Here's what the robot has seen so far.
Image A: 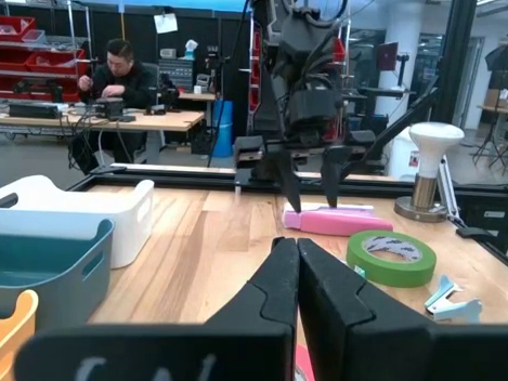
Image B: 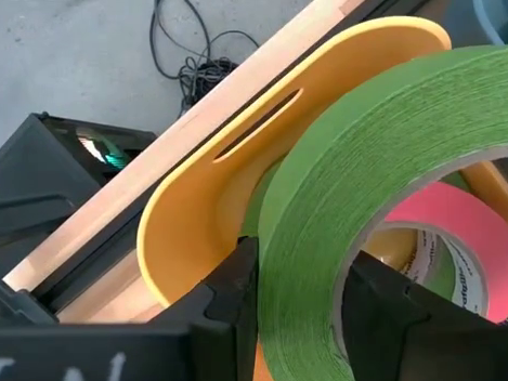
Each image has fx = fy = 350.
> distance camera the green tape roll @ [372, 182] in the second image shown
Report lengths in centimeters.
8
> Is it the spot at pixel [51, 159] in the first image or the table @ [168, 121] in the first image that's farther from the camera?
spot at pixel [51, 159] in the first image
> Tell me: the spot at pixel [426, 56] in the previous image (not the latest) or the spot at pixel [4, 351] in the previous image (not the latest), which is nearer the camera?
spot at pixel [4, 351] in the previous image (not the latest)
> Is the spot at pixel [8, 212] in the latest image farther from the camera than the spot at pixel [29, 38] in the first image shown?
no
